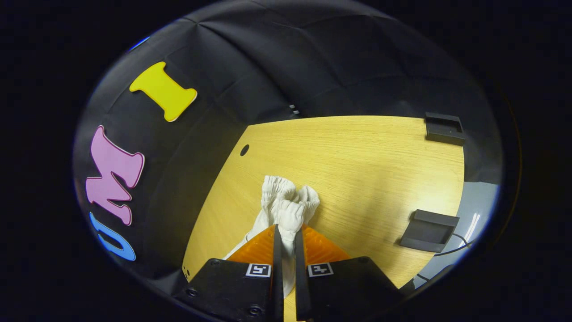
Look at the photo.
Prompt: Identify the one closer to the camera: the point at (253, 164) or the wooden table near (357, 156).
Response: the wooden table near (357, 156)

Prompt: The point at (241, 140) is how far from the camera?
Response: 56.9 centimeters

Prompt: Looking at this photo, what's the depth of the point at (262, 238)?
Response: 10.7 centimeters

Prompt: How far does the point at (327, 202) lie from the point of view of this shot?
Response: 21.0 centimeters

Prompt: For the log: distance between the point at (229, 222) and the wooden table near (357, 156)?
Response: 36.3 centimeters

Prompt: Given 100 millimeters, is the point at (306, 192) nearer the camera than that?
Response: no

